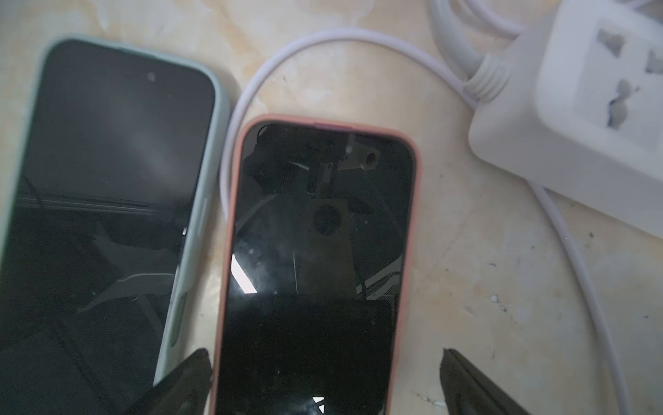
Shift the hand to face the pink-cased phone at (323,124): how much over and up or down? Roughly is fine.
Left 0 inches / up 3 inches
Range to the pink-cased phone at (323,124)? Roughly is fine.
About 4 inches
